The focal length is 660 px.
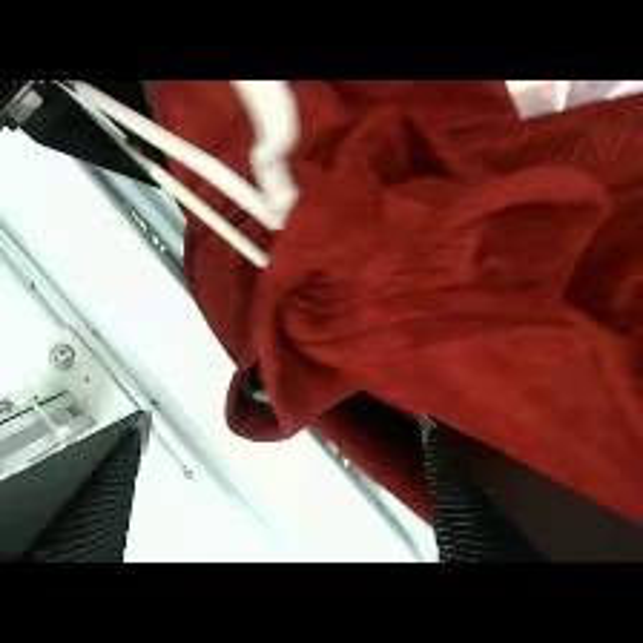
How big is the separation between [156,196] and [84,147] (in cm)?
17.4

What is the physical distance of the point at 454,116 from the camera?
1.315 feet

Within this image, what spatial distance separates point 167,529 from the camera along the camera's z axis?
0.521 meters

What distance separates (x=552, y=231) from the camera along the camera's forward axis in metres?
0.360

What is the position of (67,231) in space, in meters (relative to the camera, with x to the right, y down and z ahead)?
(-0.161, -0.096, 0.503)

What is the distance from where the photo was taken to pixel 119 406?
0.512m

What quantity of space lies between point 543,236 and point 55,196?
349 millimetres

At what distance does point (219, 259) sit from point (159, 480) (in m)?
0.204

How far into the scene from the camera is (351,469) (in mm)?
470

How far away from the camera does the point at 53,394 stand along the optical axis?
0.525m

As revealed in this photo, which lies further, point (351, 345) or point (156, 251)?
point (156, 251)

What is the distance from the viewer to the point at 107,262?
1.636 feet

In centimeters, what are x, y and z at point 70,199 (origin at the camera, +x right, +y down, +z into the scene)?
(-15.7, -11.9, 49.8)

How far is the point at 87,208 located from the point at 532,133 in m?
0.313

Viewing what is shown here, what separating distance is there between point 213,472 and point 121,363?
110mm

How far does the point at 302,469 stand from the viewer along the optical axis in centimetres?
48.1

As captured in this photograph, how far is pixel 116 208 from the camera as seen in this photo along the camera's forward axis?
48.9 centimetres

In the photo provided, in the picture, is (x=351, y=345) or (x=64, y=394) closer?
(x=351, y=345)

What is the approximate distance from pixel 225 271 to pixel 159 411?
15.7 centimetres

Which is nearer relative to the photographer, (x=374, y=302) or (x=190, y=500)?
(x=374, y=302)

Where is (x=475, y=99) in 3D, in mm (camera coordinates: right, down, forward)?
(120, -157, 401)
